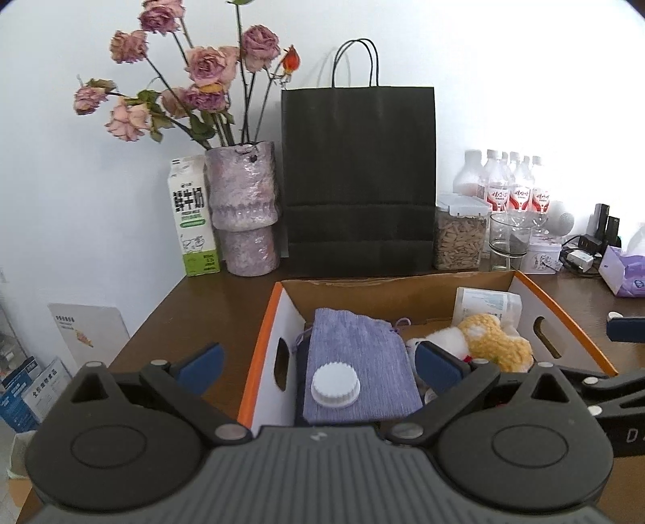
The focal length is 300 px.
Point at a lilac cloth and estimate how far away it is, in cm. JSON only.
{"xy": [363, 342], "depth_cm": 29.1}
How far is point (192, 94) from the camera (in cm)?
33.5
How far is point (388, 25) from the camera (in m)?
0.432
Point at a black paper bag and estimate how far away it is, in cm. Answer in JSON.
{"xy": [359, 150], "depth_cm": 45.5}
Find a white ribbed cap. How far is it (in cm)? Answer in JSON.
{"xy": [334, 384], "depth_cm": 23.3}
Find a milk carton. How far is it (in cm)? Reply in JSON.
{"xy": [186, 182], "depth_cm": 50.2}
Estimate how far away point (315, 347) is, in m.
0.286
